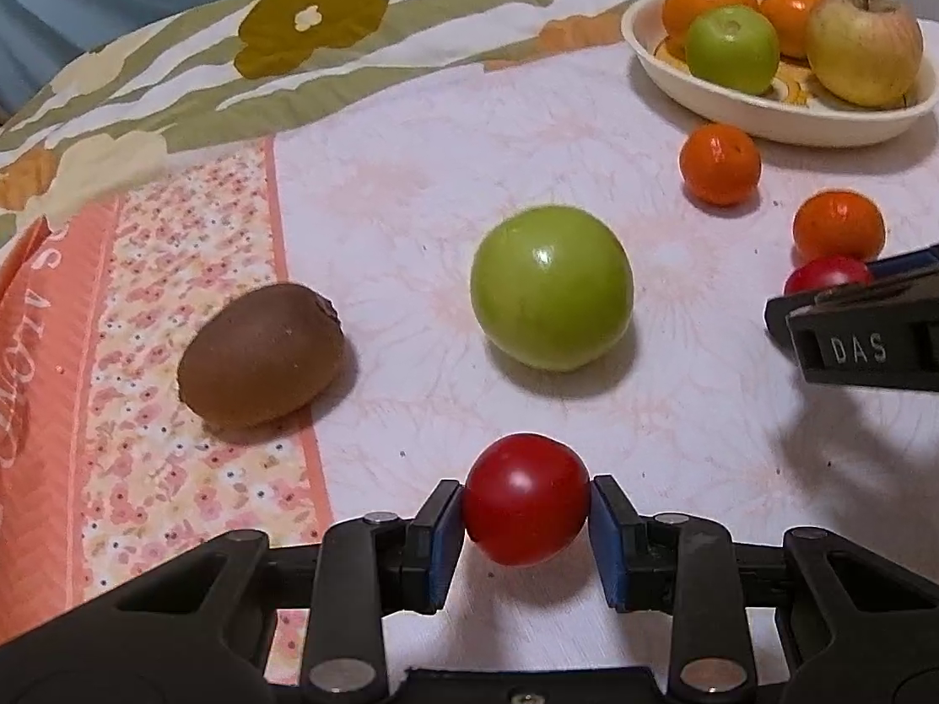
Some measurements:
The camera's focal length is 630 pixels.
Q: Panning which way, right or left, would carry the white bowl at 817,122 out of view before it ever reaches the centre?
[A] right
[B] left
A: B
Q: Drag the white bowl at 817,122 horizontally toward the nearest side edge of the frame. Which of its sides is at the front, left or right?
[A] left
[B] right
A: B
